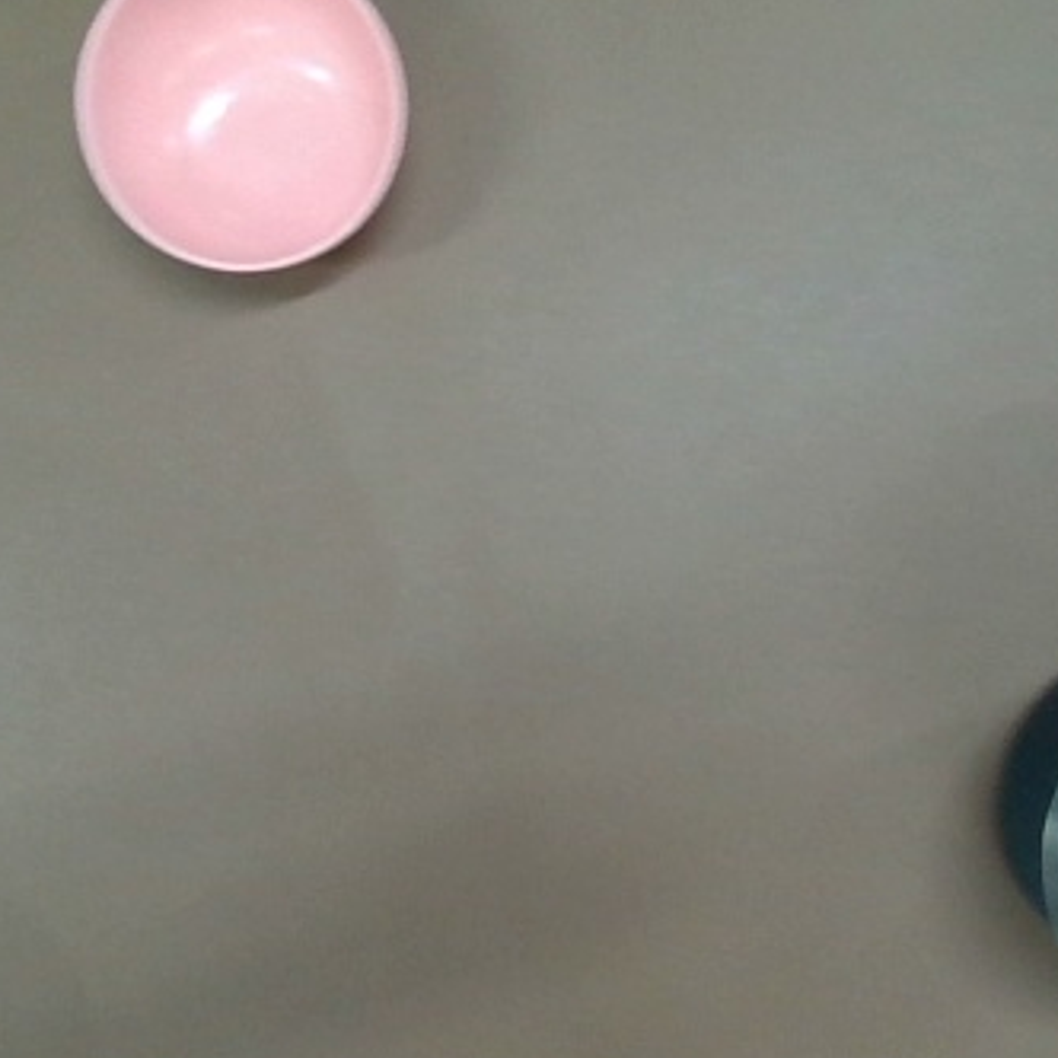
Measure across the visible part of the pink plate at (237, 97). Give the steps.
Actual span ≈ 14.2 cm
Edges: (74, 103), (406, 103)
Span in the image = 406 − 74 = 332 px
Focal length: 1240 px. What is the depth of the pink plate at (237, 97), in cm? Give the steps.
Distance = focal length × actual span / span in the image = 1240 × 14.2 / 332 = 53.0 cm
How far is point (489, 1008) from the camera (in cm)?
61.2
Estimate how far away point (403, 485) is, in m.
0.583
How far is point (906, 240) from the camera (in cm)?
56.4
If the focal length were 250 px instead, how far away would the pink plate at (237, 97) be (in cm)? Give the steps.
Distance = focal length × actual span / span in the image = 250 × 14.2 / 332 = 10.7 cm
